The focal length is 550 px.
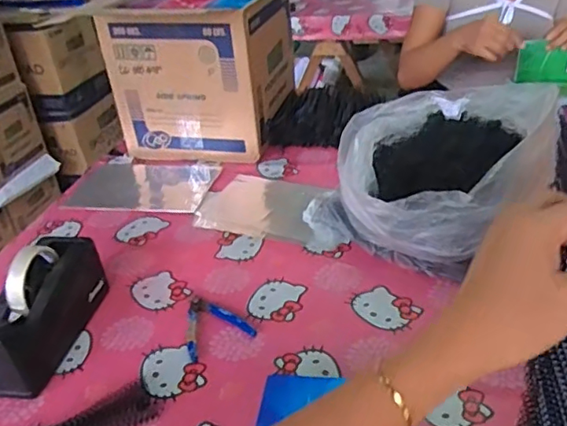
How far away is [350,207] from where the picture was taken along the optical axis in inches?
31.97

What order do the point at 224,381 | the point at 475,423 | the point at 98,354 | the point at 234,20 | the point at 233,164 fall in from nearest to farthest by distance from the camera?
the point at 475,423 < the point at 224,381 < the point at 98,354 < the point at 234,20 < the point at 233,164

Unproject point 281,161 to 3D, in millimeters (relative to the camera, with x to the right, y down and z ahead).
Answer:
(-2, -104, 1123)

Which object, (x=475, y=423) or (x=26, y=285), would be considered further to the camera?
(x=26, y=285)

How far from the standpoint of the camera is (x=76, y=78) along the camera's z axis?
2.629 metres

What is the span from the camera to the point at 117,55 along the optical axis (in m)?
1.097

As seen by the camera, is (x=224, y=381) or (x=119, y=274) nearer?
(x=224, y=381)

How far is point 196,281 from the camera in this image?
31.96 inches

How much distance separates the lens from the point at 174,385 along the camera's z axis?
0.650m

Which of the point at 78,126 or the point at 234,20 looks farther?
the point at 78,126

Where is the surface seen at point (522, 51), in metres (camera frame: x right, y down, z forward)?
(0.492, -0.332, 1.122)

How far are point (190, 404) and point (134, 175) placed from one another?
689 mm

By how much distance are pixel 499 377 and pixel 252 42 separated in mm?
730

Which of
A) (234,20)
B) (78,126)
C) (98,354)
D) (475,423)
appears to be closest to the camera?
(475,423)

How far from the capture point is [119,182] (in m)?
1.228

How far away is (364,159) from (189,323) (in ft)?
1.137

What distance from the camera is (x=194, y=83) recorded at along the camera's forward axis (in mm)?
1089

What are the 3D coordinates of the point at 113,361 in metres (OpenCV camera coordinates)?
(-0.209, 0.183, 0.692)

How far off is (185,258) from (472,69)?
30.70 inches

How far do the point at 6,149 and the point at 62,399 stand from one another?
1.937 m

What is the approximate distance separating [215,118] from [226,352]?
0.570 metres

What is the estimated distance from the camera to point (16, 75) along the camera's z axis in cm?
245.2

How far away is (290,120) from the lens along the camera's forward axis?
3.879ft
